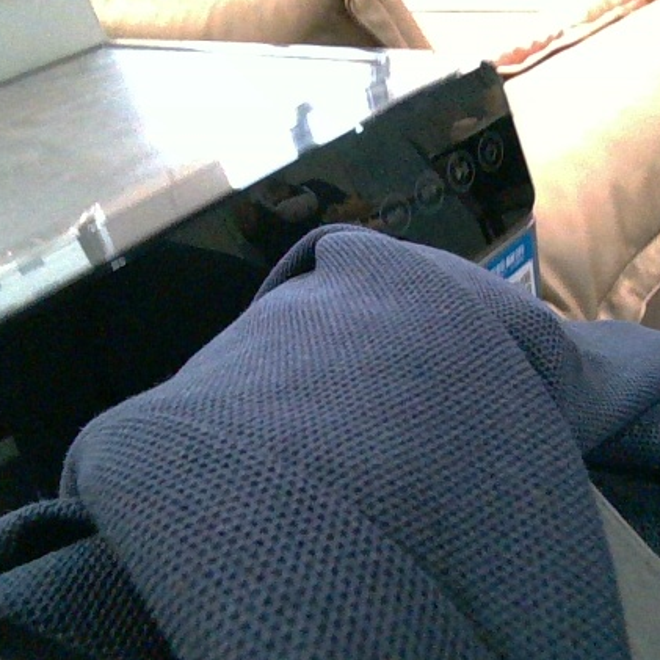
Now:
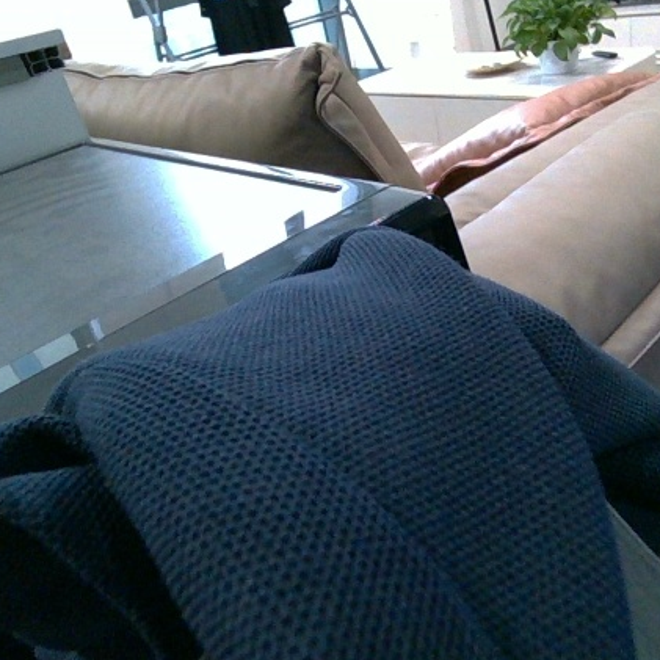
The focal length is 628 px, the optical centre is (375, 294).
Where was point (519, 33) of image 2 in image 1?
out of view
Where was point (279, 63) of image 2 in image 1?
out of view
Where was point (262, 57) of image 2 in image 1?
out of view
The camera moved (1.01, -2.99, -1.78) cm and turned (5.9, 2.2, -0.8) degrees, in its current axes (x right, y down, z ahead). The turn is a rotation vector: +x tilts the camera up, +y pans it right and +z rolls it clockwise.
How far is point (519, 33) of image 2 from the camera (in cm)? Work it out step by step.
Same point in image 1: out of view, so can't triangulate
Depth by eye ≈ 182.8 cm
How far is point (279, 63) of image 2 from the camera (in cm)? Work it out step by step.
Same point in image 1: out of view, so can't triangulate
Depth by eye ≈ 68.9 cm
